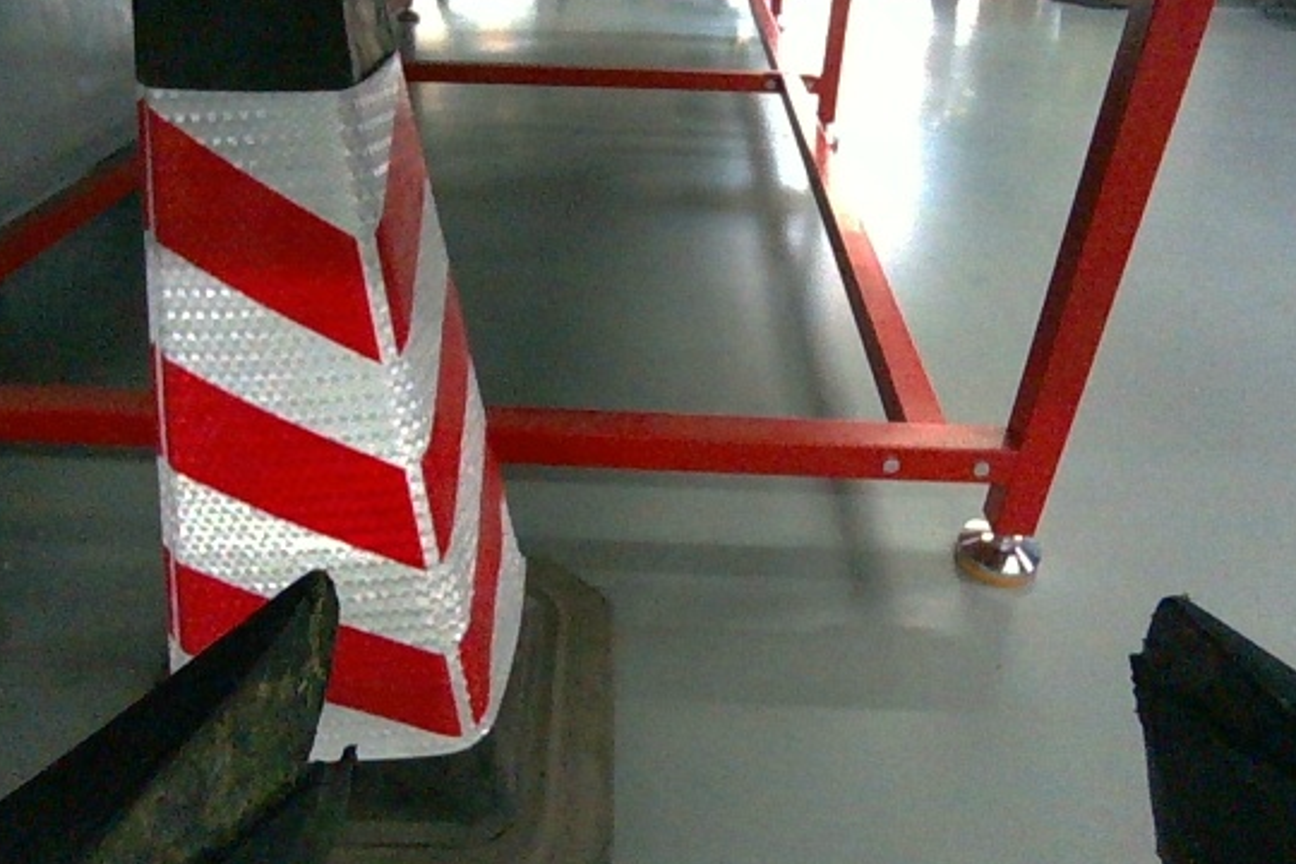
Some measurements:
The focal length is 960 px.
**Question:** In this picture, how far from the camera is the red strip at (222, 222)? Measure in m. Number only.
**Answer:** 0.468

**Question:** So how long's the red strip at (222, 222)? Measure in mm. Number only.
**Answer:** 122

